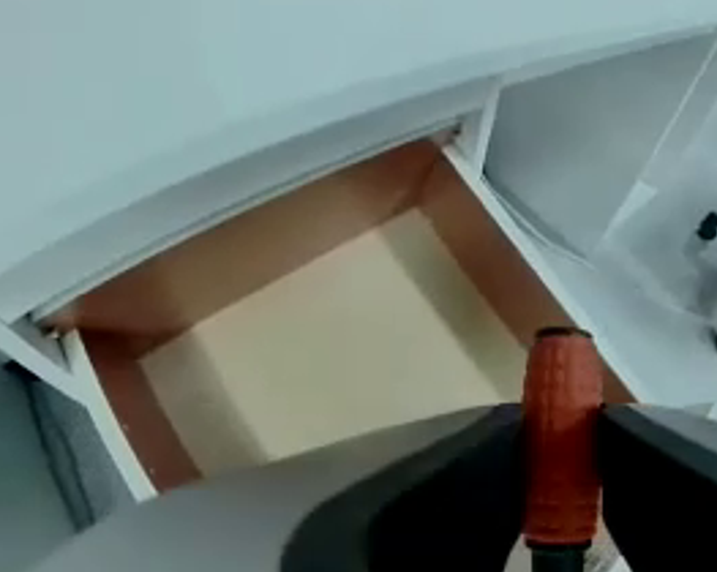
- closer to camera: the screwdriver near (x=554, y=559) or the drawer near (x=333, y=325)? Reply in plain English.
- Of the screwdriver near (x=554, y=559) and the drawer near (x=333, y=325), the camera is closer to the screwdriver.
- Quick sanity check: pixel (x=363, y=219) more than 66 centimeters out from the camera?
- No
